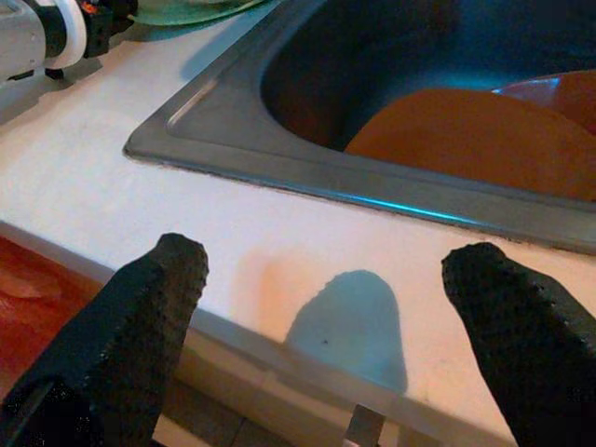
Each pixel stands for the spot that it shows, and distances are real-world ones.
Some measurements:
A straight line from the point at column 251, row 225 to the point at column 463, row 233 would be 0.086m long.
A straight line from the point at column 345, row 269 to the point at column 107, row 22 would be 0.285m long.
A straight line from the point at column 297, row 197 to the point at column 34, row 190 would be 0.164m long.
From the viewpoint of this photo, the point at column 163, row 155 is 0.208m away.
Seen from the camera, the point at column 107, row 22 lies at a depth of 0.293m.
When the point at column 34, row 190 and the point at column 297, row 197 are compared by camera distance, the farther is the point at column 34, row 190.
